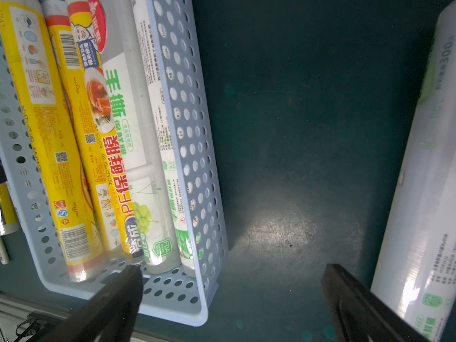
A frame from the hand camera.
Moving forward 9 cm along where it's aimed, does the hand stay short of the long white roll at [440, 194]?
no
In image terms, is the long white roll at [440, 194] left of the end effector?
no
